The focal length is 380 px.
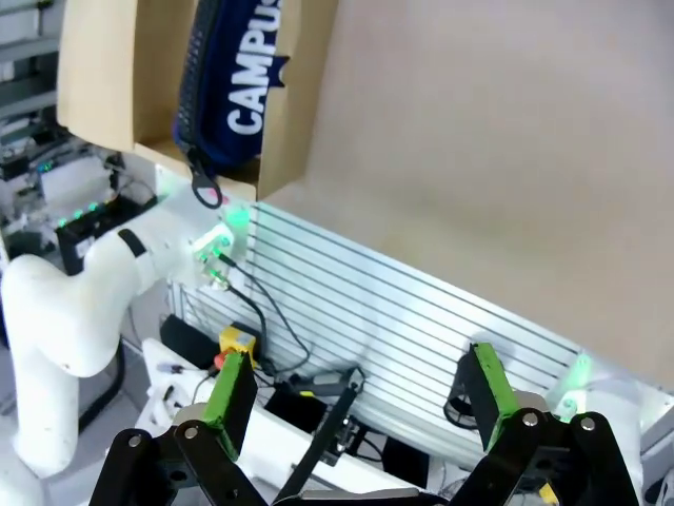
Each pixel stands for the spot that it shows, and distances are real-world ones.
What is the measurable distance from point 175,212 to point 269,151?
377 mm

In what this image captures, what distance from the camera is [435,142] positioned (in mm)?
332

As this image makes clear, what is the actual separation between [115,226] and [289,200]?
174.7cm

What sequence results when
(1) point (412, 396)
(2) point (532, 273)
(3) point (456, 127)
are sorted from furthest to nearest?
(1) point (412, 396) → (2) point (532, 273) → (3) point (456, 127)

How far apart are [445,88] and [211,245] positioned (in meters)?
0.492

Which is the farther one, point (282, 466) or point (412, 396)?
point (282, 466)

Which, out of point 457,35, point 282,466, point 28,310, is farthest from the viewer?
point 282,466

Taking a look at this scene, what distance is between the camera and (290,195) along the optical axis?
430 millimetres

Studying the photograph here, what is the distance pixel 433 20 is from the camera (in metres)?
0.278

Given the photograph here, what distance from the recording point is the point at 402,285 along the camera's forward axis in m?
0.594

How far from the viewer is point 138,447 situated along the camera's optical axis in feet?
0.286

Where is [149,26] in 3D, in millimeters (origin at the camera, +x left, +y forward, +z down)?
(200, 320, -249)

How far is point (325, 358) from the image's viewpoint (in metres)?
0.750

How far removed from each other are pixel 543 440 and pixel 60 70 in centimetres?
62.5

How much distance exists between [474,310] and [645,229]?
12.32 inches

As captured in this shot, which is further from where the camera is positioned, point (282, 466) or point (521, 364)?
point (282, 466)

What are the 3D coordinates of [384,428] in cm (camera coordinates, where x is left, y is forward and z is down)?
(-10.4, 77.4, 36.1)

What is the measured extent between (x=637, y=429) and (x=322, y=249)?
0.585 meters

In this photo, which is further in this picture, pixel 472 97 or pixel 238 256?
pixel 238 256

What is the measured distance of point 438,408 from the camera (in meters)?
0.686

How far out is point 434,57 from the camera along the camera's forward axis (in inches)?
11.60

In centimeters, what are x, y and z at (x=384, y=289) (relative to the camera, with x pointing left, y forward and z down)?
(-7.7, 61.3, 4.5)

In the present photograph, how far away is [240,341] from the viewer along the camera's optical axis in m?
0.781
